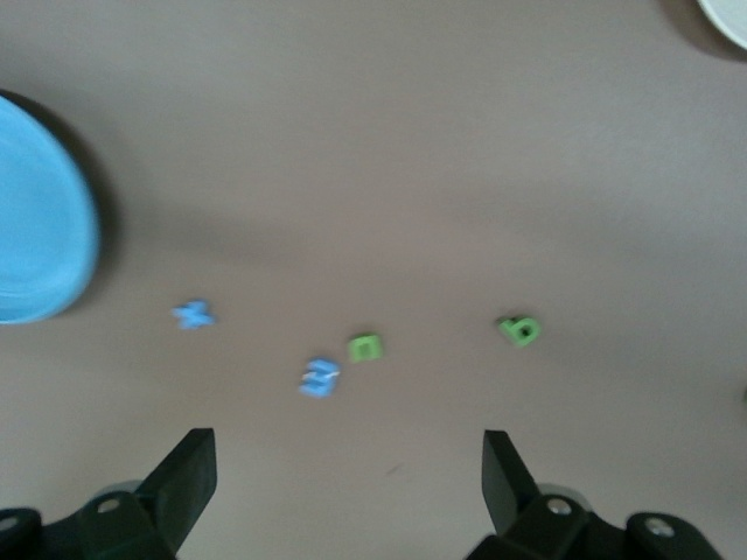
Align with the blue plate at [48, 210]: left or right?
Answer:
left
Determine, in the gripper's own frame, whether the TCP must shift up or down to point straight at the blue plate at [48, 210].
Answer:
up
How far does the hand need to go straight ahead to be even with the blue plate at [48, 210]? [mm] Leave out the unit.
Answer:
219
